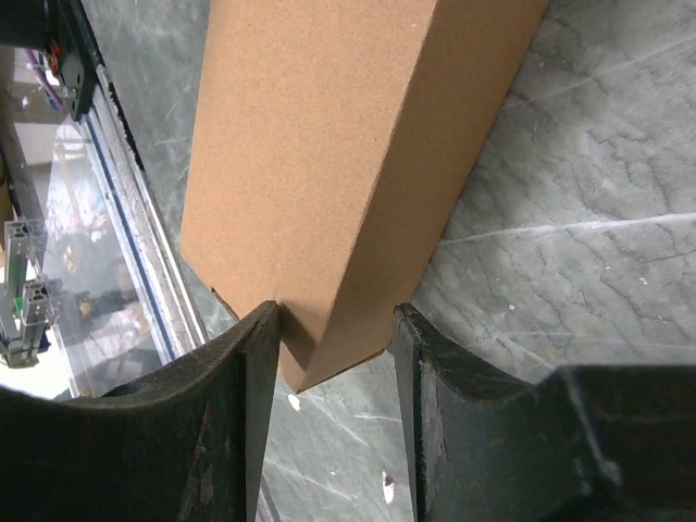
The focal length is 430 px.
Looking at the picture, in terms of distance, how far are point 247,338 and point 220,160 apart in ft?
0.255

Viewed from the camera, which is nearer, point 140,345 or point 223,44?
point 223,44

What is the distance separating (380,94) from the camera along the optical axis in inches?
3.97

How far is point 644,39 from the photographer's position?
107mm

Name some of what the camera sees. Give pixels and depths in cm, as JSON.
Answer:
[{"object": "paper box", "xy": [348, 141], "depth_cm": 11.0}]

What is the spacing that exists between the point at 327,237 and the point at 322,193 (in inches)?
0.50

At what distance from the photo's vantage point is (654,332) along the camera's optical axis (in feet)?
0.380

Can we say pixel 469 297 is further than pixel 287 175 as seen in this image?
Yes

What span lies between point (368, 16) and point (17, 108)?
2.479ft

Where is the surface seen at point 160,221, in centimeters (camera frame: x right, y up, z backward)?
(-15.3, 2.9, -33.2)

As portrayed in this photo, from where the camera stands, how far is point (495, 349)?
0.492ft

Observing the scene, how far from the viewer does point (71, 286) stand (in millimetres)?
583

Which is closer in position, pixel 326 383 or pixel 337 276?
pixel 337 276

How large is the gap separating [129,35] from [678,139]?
1.152 ft

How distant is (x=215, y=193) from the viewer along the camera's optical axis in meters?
0.161

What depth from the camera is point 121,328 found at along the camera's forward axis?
1.476ft

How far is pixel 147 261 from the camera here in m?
0.360

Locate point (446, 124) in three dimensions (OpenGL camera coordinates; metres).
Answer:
(0.024, 0.036, -0.114)
